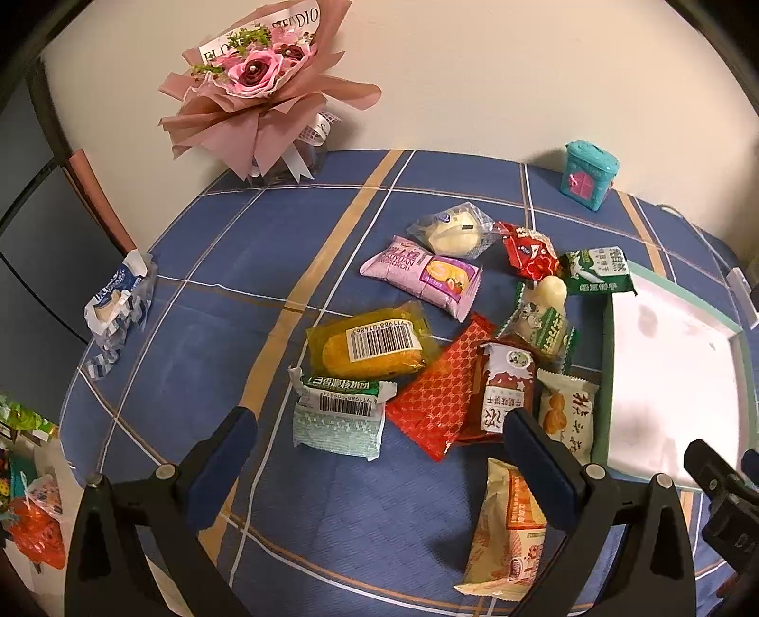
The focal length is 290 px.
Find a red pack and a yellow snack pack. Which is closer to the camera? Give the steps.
Red pack: at (531, 251), depth ≈ 24.0 cm
Yellow snack pack: at (383, 343), depth ≈ 20.5 cm
Comparison: 20.5 < 24.0
Closer to the camera: yellow snack pack
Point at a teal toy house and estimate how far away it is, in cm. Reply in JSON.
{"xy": [591, 170], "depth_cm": 28.5}
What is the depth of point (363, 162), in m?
0.461
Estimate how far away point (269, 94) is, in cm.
27.0
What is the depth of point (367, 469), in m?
0.199
